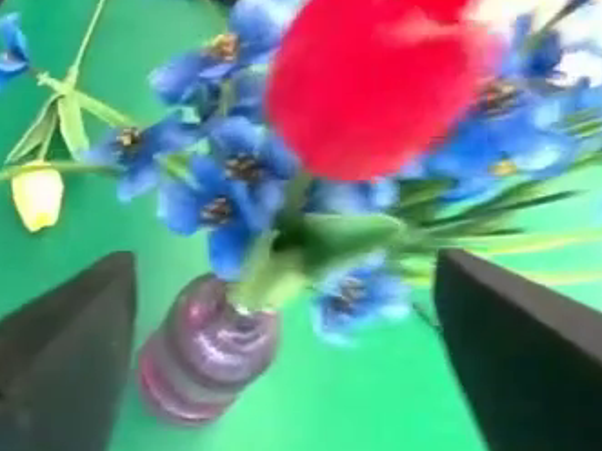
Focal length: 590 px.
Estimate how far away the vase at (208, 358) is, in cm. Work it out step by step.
Physical size ≈ 5.4 cm
Edge pixels: (161, 326), (246, 385)
Size in pixels = √((246 − 161)² + (385 − 326)²) = 103 px
Distance from the camera = focal length × physical size / size in pixels = 590 × 5.4 / 103 = 30.9 cm
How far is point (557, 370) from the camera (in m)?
0.073
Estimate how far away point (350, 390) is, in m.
0.407
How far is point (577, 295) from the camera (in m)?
0.530
